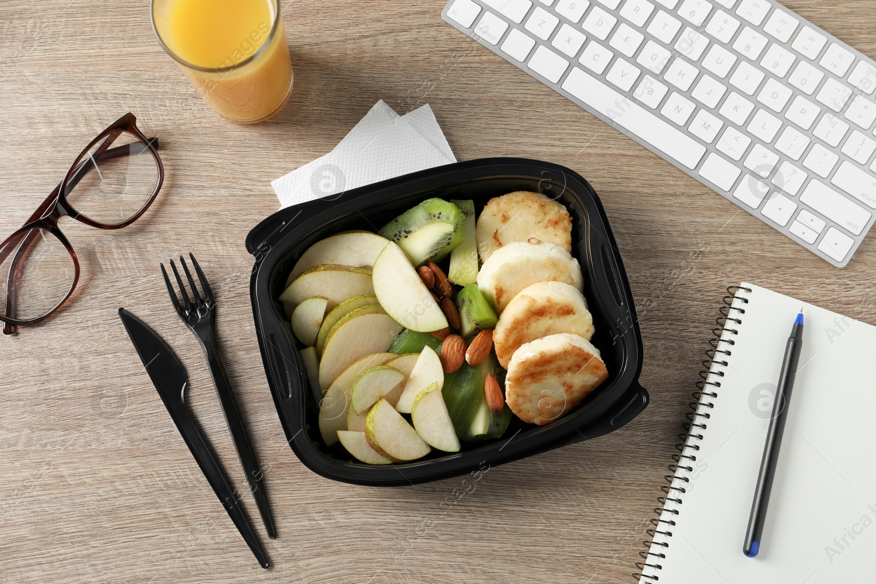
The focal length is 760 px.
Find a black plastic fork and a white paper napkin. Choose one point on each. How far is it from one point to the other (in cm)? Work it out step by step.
Black plastic fork: at (203, 332), depth ≈ 42.1 cm
White paper napkin: at (370, 156), depth ≈ 43.2 cm
Offset across the image ≈ 13.6 cm
Depth offset = 43.2 - 42.1 = 1.1 cm
Total distance = √(offset across the image² + depth offset²) = √(13.6² + 1.1²) = 13.6 cm
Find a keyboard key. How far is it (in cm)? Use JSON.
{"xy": [634, 118], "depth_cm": 43.3}
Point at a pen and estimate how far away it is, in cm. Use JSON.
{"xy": [773, 439], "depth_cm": 40.8}
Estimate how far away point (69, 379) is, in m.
0.43
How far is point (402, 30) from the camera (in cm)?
44.4
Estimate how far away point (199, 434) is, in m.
0.42
